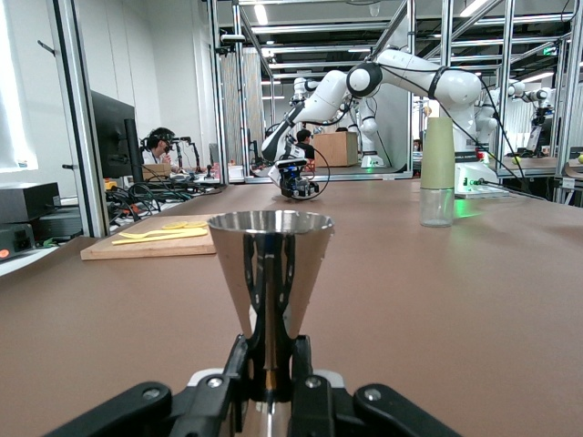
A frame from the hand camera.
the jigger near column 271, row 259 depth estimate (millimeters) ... 113
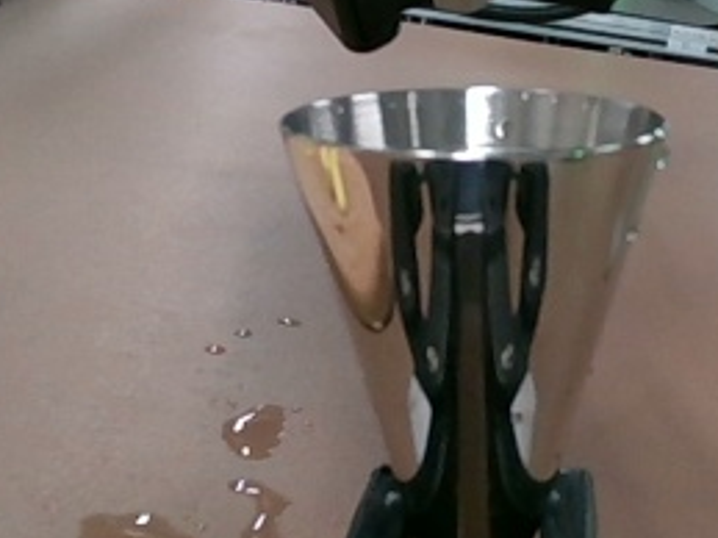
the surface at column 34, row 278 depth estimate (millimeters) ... 490
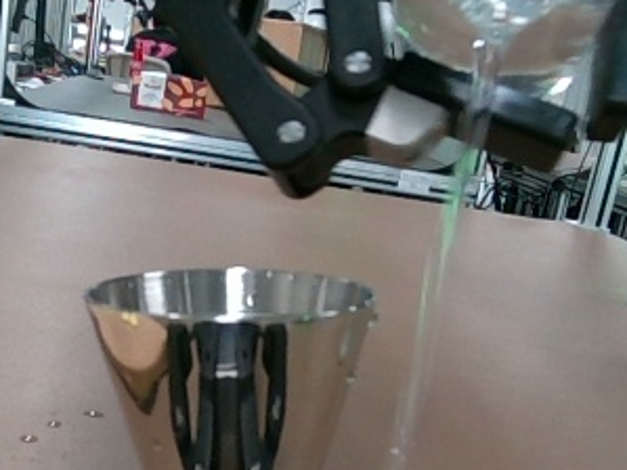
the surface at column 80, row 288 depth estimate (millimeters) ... 592
